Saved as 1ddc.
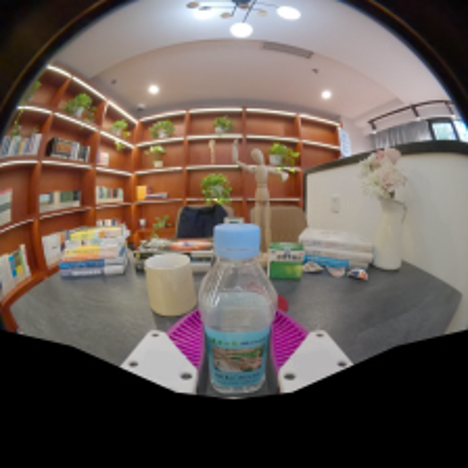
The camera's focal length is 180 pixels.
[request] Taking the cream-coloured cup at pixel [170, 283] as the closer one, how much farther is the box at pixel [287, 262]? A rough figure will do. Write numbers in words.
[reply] fifteen centimetres
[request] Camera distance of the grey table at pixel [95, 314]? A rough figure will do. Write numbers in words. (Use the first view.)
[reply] twenty-three centimetres
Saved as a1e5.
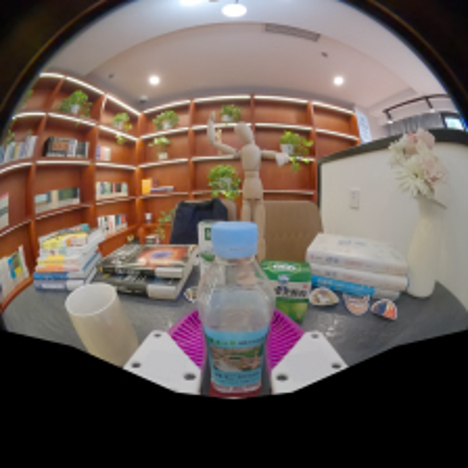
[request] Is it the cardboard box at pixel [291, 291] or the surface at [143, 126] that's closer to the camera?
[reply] the cardboard box at pixel [291, 291]
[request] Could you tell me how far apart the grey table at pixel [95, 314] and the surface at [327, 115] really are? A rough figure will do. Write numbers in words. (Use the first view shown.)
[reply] three hundred twenty-three centimetres
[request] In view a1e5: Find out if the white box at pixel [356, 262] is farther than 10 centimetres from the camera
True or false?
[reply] true
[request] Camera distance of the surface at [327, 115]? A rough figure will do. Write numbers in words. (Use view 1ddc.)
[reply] two hundred thirteen centimetres
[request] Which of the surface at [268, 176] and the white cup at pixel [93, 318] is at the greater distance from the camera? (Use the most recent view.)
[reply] the surface at [268, 176]
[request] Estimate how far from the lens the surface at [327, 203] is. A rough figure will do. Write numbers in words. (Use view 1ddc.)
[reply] one hundred six centimetres
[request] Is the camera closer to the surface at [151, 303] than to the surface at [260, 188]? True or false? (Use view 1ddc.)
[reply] true
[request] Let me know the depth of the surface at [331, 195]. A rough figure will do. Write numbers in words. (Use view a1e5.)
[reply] one hundred one centimetres
